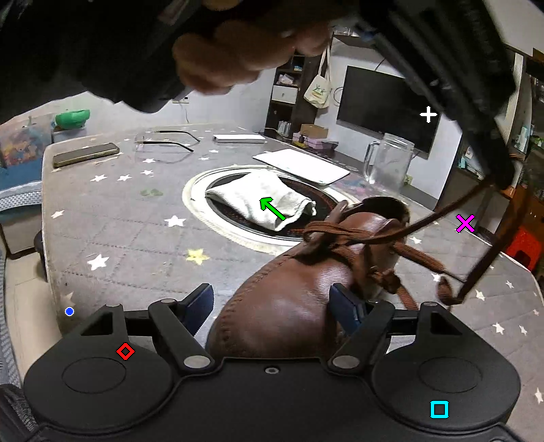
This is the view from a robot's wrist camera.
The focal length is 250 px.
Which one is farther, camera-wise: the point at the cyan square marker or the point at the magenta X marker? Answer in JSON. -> {"result": "point at the magenta X marker"}
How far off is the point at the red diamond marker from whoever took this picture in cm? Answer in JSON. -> {"result_cm": 5.4}
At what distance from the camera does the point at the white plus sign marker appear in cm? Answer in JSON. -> {"result_cm": 182.4}
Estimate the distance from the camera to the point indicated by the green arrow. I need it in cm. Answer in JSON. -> {"result_cm": 35.9}
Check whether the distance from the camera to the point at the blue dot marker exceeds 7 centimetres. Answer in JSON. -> {"result": true}
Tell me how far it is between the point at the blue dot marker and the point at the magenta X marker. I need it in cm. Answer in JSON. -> {"result_cm": 246.4}
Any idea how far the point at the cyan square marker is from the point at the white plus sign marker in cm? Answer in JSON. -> {"result_cm": 248.2}
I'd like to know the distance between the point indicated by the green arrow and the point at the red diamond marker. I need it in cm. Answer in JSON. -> {"result_cm": 31.4}
